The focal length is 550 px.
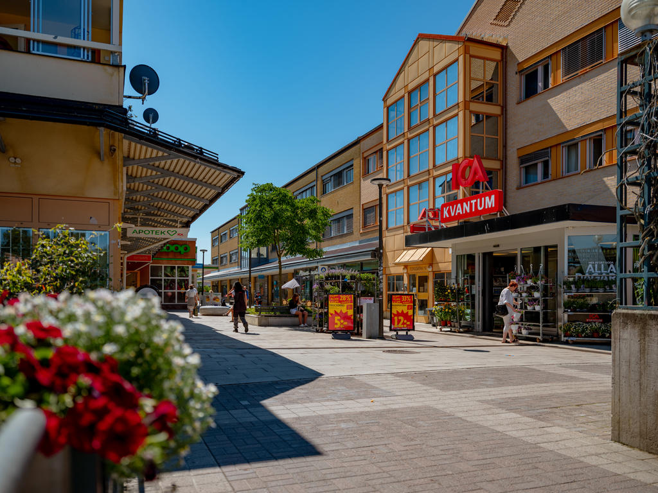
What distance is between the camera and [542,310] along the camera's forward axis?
1623cm

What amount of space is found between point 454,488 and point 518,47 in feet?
70.5

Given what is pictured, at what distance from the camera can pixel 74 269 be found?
4.99m

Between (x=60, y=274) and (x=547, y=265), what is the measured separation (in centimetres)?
1527

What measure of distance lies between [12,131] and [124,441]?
33.4ft

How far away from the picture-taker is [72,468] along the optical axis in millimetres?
1639

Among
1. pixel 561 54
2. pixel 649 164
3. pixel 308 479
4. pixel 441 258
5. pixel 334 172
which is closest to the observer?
pixel 308 479

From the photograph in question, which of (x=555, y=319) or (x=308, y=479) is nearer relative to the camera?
(x=308, y=479)

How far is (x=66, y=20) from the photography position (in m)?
10.6

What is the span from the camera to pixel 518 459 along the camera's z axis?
4.81 m

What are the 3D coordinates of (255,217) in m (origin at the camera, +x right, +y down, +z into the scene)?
(-3.65, -1.42, 27.25)

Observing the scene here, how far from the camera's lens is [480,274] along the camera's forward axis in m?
20.2

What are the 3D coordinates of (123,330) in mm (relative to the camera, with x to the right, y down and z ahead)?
(-651, 265, 1737)

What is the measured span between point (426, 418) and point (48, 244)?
14.3 ft

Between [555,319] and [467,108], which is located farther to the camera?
[467,108]

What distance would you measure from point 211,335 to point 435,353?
7.10 meters

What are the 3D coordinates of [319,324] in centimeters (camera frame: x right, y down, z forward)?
(-32, 270, 1900)

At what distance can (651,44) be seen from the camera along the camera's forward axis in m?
5.39

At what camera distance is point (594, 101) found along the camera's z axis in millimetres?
18078

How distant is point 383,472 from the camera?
4.46 m

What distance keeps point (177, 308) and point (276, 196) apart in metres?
15.4

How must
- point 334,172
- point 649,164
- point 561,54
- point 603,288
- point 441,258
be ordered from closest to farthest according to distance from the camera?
1. point 649,164
2. point 603,288
3. point 561,54
4. point 441,258
5. point 334,172
